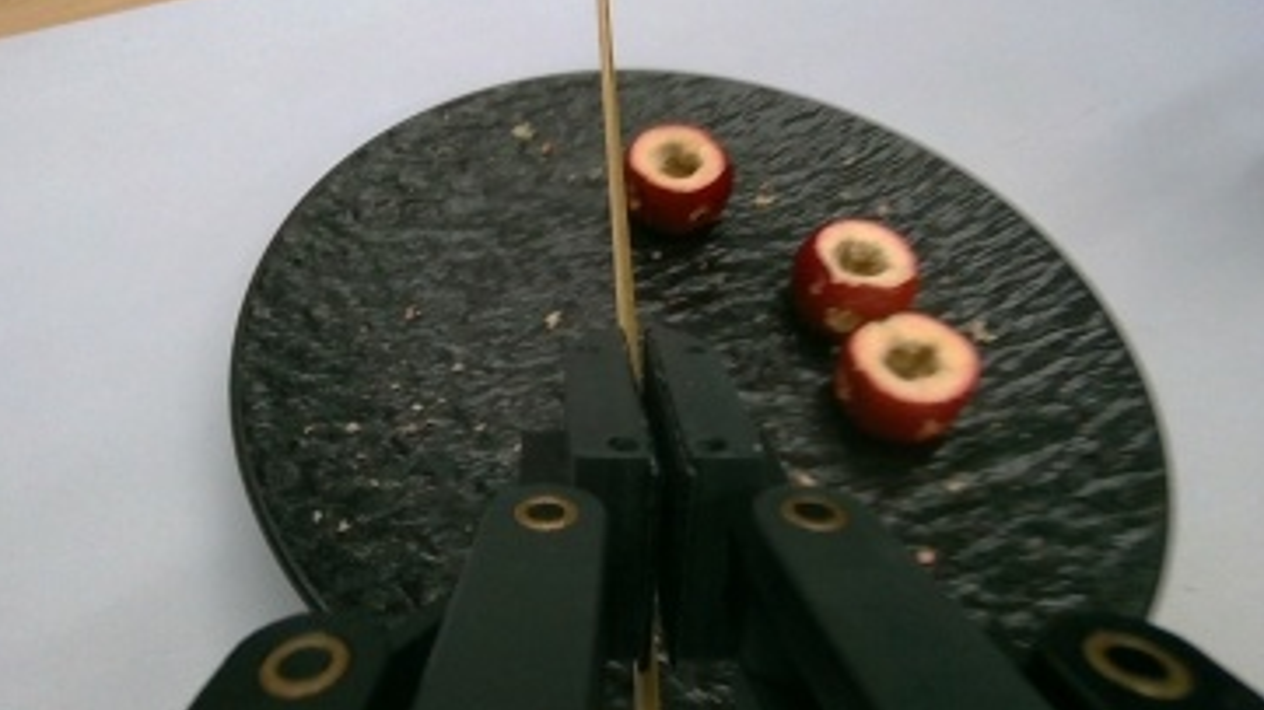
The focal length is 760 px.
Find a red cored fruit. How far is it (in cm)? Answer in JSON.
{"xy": [908, 361], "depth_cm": 17.5}
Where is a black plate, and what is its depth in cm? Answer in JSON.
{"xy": [428, 285], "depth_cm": 19.1}
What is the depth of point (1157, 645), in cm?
5.7
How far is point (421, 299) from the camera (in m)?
0.19
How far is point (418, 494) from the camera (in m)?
0.15
